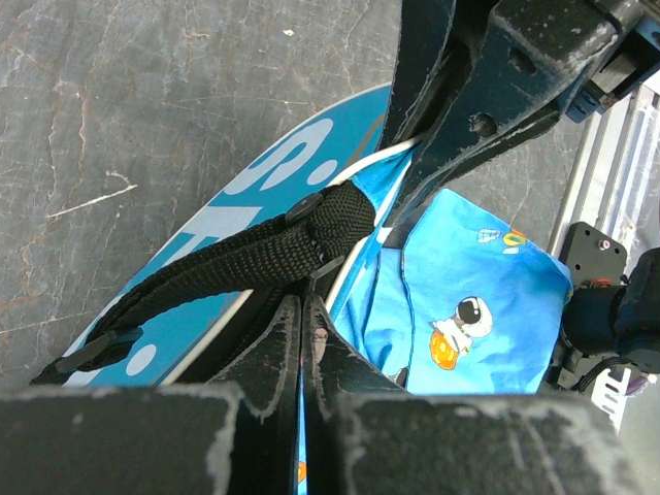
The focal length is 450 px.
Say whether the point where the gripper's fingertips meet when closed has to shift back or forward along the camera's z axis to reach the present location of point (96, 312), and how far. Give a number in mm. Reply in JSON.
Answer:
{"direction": "forward", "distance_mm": 173}

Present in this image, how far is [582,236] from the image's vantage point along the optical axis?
46.5 centimetres

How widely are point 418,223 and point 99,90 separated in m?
0.285

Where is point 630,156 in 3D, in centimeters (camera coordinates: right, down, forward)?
(33.9, -10.3, 51.8)

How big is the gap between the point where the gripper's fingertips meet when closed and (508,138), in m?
0.103

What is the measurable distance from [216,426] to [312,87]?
1.351ft

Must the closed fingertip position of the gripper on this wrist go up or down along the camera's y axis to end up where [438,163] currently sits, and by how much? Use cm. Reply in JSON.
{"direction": "up", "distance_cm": 4.7}

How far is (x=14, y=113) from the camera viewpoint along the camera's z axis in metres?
0.328

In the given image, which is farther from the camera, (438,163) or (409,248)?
(409,248)

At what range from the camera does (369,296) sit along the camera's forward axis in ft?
1.200

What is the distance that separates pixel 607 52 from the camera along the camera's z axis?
0.099 m

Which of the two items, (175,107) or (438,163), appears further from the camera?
(175,107)

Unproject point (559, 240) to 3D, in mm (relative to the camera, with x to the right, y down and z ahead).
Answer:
(235, -7, 468)

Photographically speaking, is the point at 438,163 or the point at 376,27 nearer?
the point at 438,163

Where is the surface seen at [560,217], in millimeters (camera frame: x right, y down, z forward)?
(239, -32, 474)

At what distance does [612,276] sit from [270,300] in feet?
1.465

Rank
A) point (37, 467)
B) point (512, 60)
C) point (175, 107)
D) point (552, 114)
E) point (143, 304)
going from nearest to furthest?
point (37, 467), point (512, 60), point (143, 304), point (552, 114), point (175, 107)

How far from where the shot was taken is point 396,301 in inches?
14.52

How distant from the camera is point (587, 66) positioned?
0.097 metres

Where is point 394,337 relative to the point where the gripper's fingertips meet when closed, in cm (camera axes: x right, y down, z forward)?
(5.9, 5.2, 20.4)

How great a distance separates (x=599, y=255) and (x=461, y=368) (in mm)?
209

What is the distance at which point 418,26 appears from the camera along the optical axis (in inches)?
4.86

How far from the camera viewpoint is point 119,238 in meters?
0.336

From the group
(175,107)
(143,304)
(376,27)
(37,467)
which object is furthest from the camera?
(376,27)

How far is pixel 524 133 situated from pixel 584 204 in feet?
1.208

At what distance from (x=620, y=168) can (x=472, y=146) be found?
18.45 inches

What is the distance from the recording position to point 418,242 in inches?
15.68
